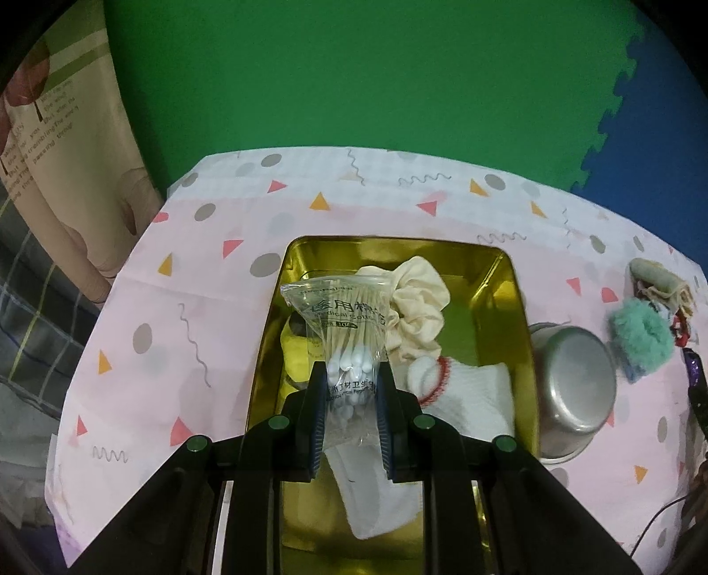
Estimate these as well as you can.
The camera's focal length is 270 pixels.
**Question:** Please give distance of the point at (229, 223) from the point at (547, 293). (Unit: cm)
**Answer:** 35.4cm.

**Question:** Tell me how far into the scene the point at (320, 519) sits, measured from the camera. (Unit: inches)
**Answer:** 5.7in.

